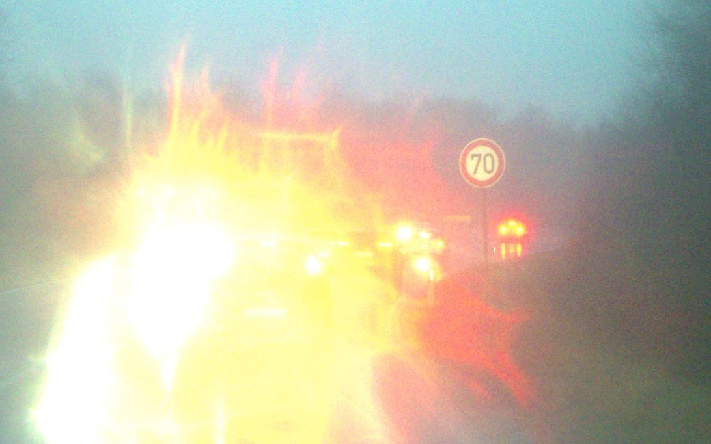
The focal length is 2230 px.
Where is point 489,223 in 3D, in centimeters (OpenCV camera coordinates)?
(205, 3, 3429)

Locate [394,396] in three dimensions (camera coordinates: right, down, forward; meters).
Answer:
(0.61, 2.66, 34.26)

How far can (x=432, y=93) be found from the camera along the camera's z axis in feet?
112

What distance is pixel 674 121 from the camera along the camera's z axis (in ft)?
111

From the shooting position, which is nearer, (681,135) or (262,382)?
(262,382)

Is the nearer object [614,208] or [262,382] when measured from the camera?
[262,382]

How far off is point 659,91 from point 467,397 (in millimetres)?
5455

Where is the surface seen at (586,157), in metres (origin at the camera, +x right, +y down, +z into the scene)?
(3.50, -0.97, 34.04)

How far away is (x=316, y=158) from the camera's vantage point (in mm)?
34212

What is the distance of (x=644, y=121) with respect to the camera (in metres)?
34.0

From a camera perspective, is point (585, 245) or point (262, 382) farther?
point (585, 245)

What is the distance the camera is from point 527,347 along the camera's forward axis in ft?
112

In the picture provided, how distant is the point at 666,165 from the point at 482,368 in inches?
163

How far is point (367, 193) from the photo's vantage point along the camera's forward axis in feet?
113

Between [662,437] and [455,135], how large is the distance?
61.5 ft

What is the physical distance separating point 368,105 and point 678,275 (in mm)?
6777

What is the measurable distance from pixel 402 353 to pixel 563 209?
330 cm

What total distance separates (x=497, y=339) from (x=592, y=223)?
88.9 inches

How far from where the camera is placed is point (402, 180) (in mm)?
34294

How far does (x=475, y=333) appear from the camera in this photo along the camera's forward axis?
1343 inches

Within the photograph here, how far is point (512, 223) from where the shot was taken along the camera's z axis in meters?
34.2
